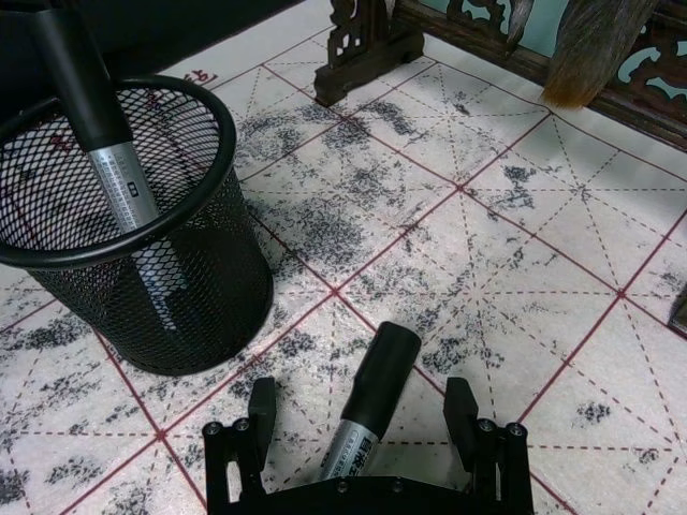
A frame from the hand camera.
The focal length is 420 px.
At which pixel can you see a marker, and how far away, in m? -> 378,376, 0.170 m
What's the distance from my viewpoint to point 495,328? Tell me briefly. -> 0.196 m, roughly.
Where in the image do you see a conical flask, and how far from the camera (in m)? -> The camera can't see the conical flask from here.
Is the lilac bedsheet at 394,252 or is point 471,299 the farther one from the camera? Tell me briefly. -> I don't see any lilac bedsheet in this image.
